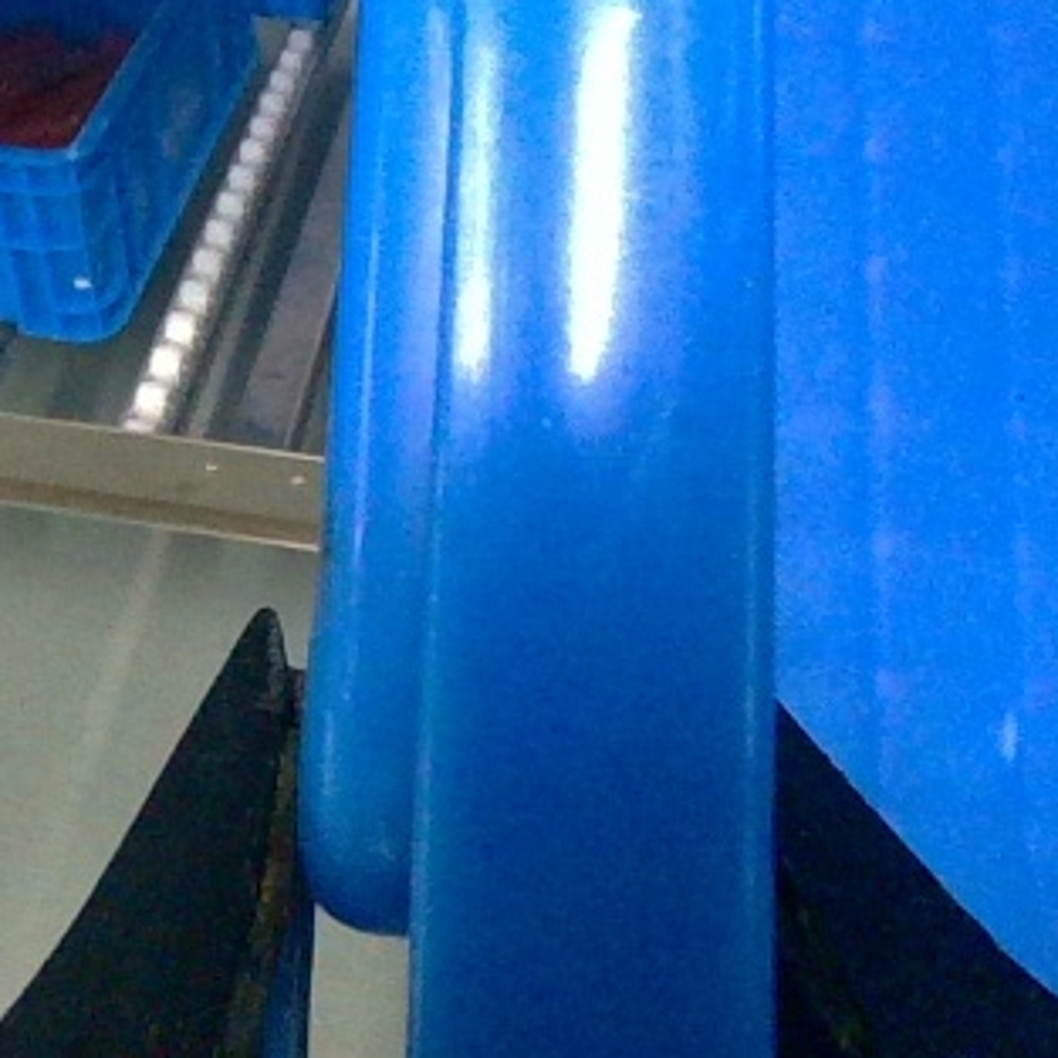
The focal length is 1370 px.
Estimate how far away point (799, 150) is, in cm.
22.6
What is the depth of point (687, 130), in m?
0.068
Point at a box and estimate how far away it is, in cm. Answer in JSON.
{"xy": [559, 346], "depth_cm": 6.6}
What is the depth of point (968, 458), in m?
0.215
